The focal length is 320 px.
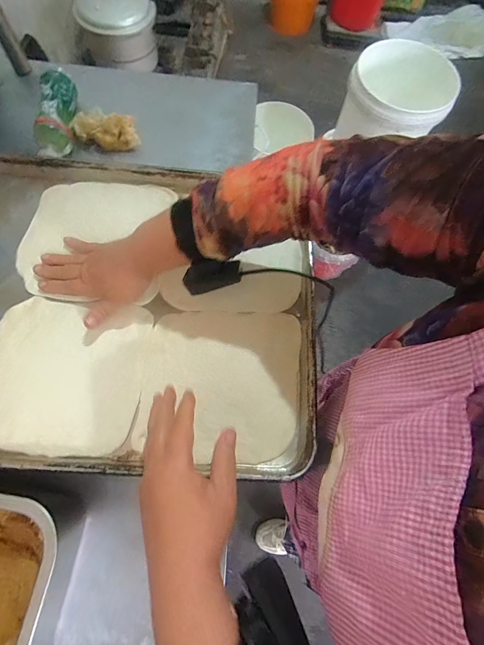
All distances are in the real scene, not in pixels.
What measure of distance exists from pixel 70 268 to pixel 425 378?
40.6 centimetres

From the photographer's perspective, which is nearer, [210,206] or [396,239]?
[396,239]

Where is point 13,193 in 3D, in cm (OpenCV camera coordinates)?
(-33.5, -19.0, 46.0)

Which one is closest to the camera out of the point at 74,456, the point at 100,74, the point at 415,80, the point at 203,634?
the point at 203,634

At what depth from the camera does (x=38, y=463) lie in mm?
331

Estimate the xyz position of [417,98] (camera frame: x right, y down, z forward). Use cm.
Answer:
(68.7, -88.1, 125.5)

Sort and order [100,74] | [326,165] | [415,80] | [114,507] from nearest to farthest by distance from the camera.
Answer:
[326,165]
[114,507]
[100,74]
[415,80]

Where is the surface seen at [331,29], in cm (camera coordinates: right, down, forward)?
(53.7, -176.3, 190.9)

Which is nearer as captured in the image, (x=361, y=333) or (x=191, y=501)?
(x=191, y=501)

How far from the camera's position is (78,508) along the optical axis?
0.452 metres

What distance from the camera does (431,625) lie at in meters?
0.173

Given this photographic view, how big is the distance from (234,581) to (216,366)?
98.0 centimetres

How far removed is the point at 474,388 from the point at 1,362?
1.540 feet

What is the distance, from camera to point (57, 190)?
1.519 feet

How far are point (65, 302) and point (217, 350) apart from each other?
0.670ft

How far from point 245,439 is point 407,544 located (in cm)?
20.3

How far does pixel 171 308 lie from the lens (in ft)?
1.388

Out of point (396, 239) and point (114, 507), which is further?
point (114, 507)

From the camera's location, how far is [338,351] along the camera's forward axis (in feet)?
4.595

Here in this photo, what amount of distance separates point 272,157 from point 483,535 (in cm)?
31.1

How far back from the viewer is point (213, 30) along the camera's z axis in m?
1.677

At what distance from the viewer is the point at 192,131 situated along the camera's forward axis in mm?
698

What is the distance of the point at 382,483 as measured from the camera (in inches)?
9.22
